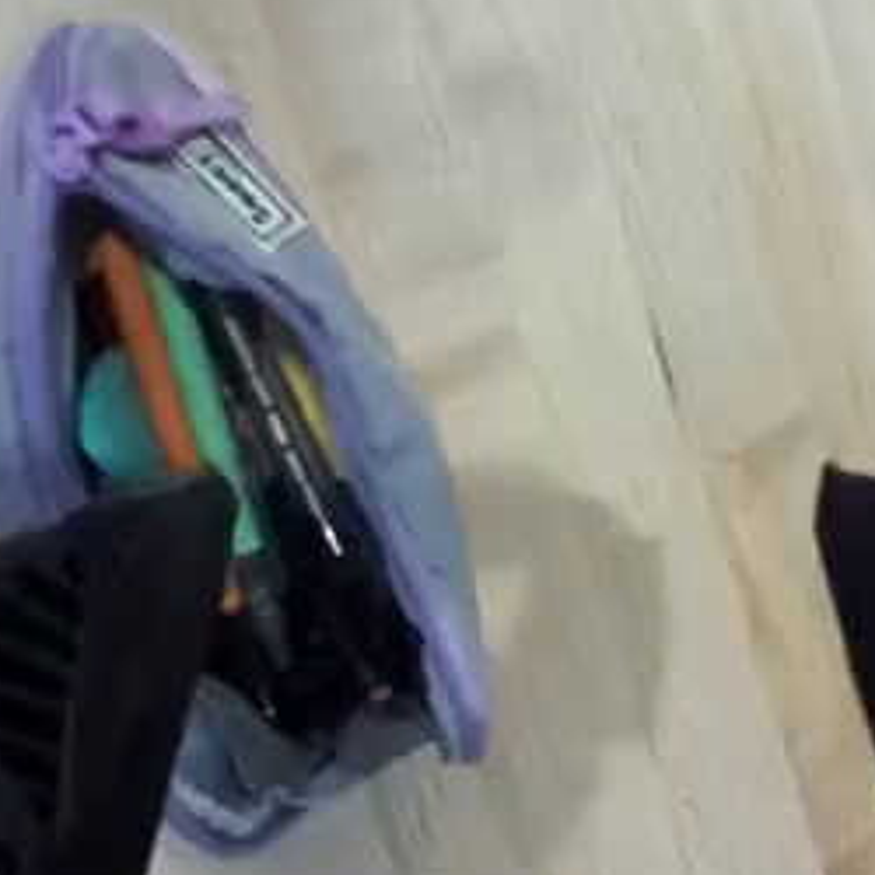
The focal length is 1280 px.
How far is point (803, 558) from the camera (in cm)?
43.4
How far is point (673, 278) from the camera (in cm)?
42.3
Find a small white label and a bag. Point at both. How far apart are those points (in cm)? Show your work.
Small white label: pixel (211, 159), depth ≈ 33.1 cm
Bag: pixel (110, 131), depth ≈ 28.7 cm
Difference in the image plane ≈ 1.2 cm
Depth difference = 33.1 - 28.7 = 4.4 cm
Distance = sqrt(difference in the image plane^2 + depth difference^2) = sqrt(1.2^2 + 4.4^2) = 4.6 cm
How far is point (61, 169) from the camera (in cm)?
28.4
